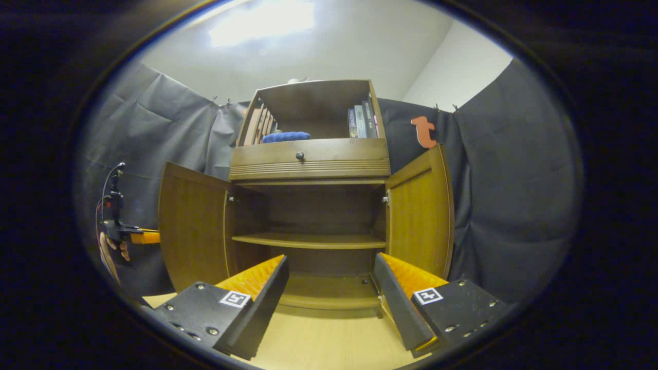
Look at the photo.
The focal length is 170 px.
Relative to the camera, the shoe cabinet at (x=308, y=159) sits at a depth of 0.508m.
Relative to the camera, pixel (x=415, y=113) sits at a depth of 0.974m.
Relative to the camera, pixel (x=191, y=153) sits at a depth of 0.632m.
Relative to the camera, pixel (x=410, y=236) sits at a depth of 0.317m.
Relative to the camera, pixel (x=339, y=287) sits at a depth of 0.636m.
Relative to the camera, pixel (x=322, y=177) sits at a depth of 0.500m.
